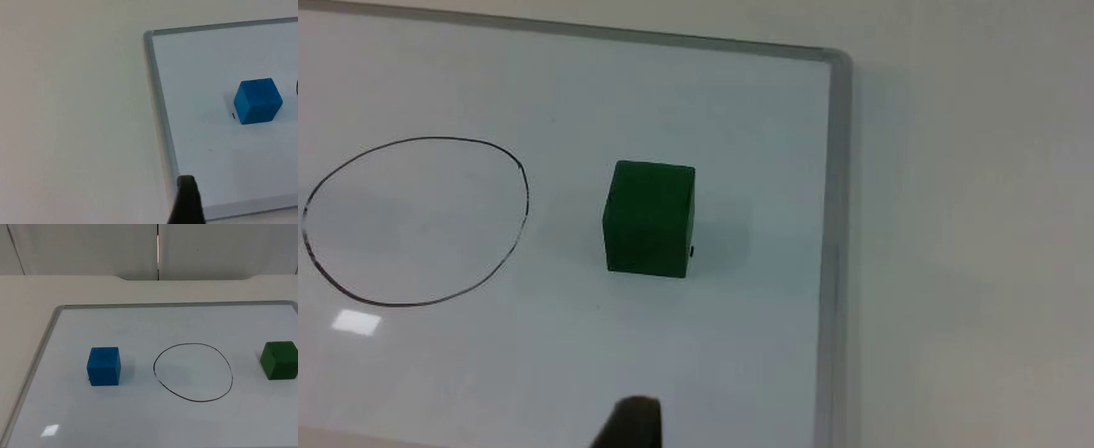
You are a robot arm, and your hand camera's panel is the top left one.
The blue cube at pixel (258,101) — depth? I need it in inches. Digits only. 16.3
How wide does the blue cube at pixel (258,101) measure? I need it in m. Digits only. 0.074
